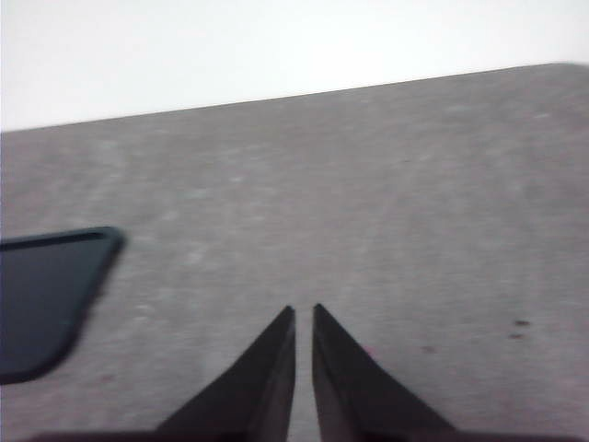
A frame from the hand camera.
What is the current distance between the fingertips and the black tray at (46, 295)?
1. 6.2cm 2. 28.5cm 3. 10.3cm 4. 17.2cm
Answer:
2.
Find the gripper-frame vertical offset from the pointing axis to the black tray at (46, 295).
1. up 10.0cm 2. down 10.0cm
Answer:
2.
